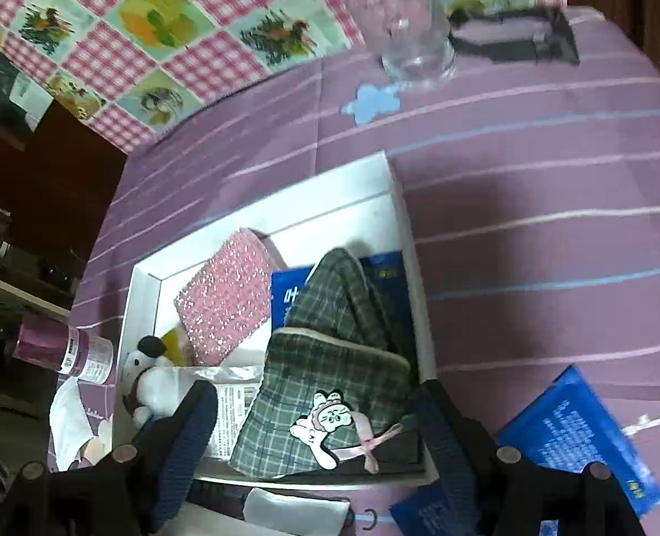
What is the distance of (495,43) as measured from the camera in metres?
0.243

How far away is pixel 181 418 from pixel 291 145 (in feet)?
0.990

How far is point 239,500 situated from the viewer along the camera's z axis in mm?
192

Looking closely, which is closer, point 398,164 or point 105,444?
point 398,164

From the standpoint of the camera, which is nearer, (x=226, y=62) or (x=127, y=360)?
(x=127, y=360)

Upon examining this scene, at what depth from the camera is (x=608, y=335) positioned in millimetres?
138

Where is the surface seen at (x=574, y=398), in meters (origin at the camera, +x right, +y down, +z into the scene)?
(0.125, 0.063, 0.133)

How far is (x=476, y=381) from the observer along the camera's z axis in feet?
0.543

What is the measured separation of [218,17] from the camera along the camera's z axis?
32.2cm

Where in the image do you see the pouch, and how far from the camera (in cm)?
[336,382], 14.8 cm

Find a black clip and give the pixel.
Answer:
(515, 36)

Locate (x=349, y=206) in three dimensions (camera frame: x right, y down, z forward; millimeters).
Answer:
(14, -47, 258)

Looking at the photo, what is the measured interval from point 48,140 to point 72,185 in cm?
18.4

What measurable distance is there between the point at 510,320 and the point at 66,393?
0.530 metres

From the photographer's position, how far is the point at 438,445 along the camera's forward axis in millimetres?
86

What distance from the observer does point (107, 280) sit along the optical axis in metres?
0.430

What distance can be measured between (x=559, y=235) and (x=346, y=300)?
0.448 ft

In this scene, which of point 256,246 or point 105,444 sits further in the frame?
point 105,444

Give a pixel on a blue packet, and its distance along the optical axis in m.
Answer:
[560, 449], 0.124 m

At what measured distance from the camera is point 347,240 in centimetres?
24.5
